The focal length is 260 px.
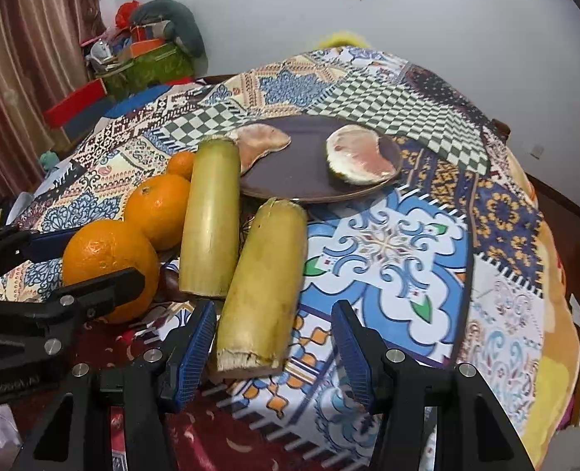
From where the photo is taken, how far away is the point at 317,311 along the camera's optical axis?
0.142 m

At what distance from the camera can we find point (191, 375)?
0.235 ft

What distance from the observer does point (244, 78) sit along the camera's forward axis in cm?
38.2

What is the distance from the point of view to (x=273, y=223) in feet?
0.501

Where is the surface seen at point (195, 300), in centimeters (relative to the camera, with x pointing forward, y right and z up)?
(15.0, -5.9, -4.0)

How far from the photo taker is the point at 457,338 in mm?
122

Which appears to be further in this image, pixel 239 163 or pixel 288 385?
pixel 239 163

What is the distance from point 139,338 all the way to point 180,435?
66mm

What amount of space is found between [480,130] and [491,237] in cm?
29.0

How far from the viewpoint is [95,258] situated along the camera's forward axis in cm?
10.9

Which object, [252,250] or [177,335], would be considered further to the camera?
[252,250]

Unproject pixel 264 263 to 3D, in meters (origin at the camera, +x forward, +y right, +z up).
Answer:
(0.134, -0.013, -0.014)

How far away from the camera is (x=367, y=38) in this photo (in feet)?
3.212

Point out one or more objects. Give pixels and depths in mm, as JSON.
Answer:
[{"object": "plate", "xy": [304, 172], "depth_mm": 233}, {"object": "tabletop", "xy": [396, 259], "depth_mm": 160}]

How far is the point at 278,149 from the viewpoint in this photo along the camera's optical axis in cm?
26.3

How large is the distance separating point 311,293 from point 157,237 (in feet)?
0.355

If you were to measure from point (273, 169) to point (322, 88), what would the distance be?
0.243 meters

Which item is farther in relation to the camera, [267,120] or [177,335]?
[267,120]
